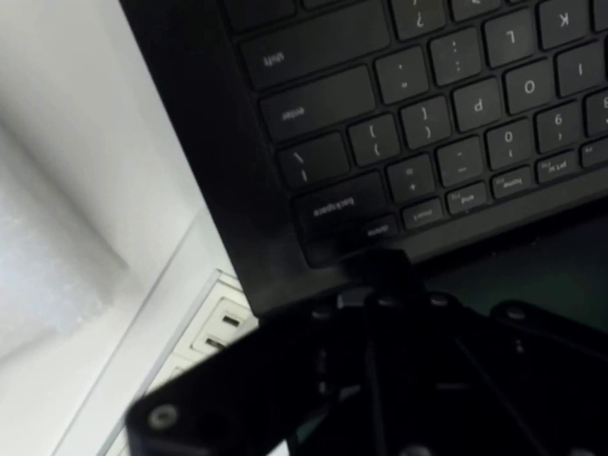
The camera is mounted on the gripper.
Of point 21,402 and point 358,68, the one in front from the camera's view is point 358,68.
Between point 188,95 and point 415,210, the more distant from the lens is point 415,210.
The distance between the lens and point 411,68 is 6.1 inches.
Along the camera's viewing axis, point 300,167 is 6.3 inches out.
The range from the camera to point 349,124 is 6.2 inches.
